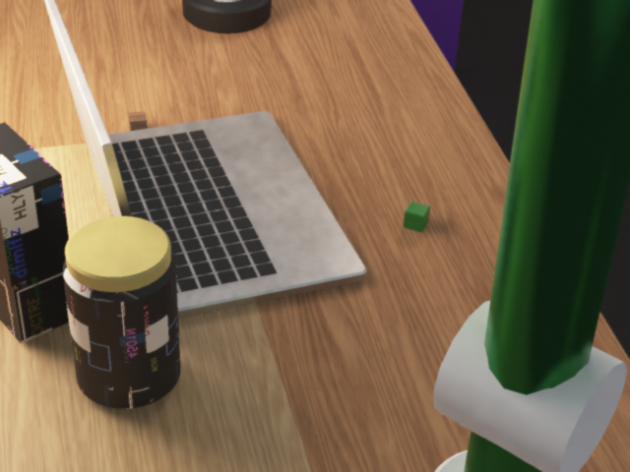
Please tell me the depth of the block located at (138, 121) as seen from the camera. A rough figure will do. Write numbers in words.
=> One hundred twenty-six centimetres.
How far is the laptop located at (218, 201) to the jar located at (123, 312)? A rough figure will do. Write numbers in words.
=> Thirty-one centimetres.
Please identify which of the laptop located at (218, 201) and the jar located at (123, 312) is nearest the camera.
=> The jar.
